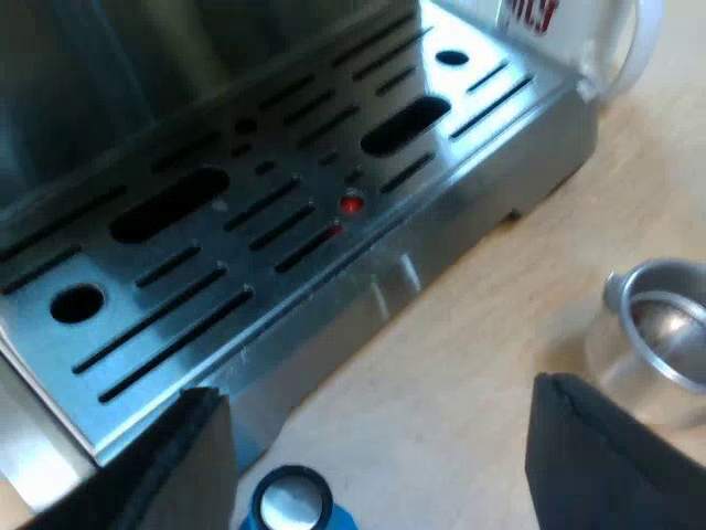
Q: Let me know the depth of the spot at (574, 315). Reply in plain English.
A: The camera is 32.6 cm from the spot at (574, 315).
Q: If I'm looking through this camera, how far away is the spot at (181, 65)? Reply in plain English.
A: Maybe 29.8 cm.
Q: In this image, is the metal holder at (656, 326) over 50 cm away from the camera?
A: No
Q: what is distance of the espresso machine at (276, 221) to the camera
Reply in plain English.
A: Close to 27.8 cm.
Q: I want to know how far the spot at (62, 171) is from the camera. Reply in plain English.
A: The spot at (62, 171) sits about 28.3 cm away.
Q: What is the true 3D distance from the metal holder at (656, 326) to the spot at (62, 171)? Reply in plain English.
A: 25.2 cm or so.
